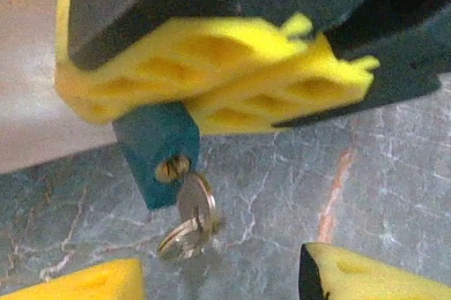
Question: Give the lateral move that would center the gripper on the padlock at pixel [157, 157].
Answer: left by 12 millimetres

Question: Going by the picture from the wrist, should the gripper shift up or shift down to point at the padlock at pixel [157, 157]?
Answer: up

Question: Give me the range from the camera to the padlock at pixel [157, 157].
Answer: 87 millimetres

